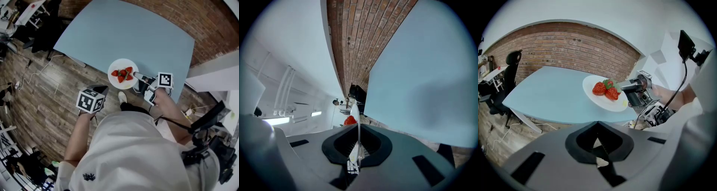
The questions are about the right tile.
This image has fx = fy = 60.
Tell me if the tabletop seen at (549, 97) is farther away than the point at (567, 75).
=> no
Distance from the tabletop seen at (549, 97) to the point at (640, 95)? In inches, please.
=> 20.5
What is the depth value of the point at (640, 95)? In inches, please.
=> 7.3
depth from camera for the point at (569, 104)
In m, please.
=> 0.350
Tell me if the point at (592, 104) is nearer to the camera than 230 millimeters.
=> no
